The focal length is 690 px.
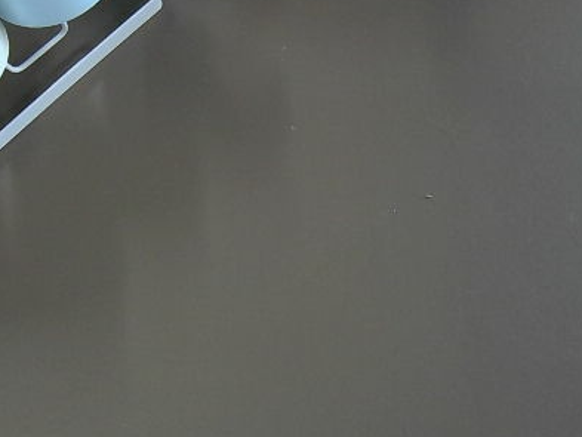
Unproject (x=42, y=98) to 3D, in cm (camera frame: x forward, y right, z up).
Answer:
(41.3, -15.1, 7.3)

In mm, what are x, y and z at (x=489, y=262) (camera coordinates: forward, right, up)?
(403, 114, -26)

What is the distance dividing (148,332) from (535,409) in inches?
8.71

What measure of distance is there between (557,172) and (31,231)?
1.029 feet

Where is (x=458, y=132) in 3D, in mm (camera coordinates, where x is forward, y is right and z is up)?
(419, 100, 51)

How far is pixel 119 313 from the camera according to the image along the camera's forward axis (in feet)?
1.299

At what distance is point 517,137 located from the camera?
0.419m

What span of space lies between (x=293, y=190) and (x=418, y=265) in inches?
3.34

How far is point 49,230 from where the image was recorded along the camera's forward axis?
15.97 inches

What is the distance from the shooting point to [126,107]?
421 millimetres

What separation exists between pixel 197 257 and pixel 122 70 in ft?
0.419

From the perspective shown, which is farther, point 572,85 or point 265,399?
point 572,85

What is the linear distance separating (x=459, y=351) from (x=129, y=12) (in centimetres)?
28.6

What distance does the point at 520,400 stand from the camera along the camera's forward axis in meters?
0.388

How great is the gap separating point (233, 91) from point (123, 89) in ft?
0.223

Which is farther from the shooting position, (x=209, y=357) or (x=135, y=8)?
(x=135, y=8)

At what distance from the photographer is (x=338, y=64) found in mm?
427

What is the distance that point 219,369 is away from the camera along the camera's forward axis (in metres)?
0.390

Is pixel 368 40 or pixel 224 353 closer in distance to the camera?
pixel 224 353

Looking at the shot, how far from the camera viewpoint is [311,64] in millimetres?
427

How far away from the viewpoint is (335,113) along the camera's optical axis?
421 millimetres
